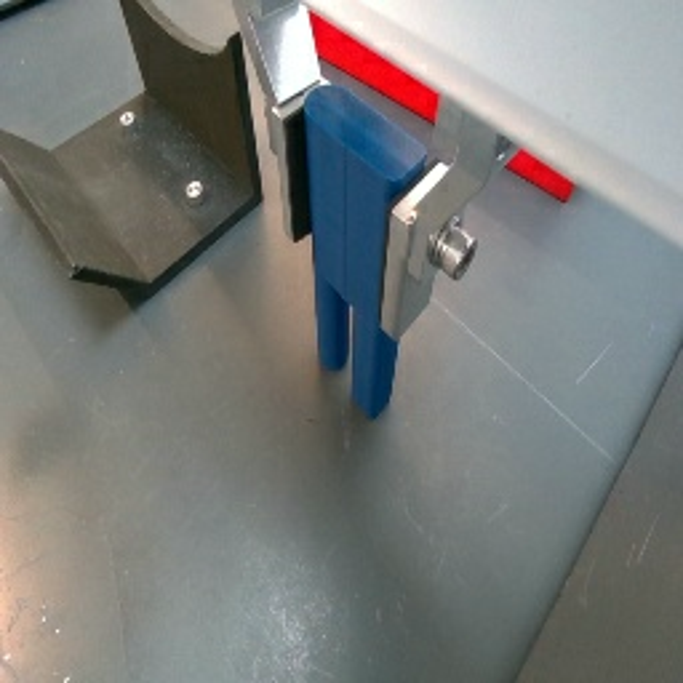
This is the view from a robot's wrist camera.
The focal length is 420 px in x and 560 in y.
Question: Please compute the straight-line distance between the spot at (x=390, y=566) and the spot at (x=494, y=374).
1) 5 cm 2) 8 cm
Answer: 2

Question: Is the spot at (x=518, y=598) more in the foreground than the spot at (x=361, y=118)?
1) Yes 2) No
Answer: 2

Question: Find the depth of the spot at (x=390, y=566).
1) 4 cm 2) 8 cm 3) 31 cm 4) 16 cm
Answer: 4

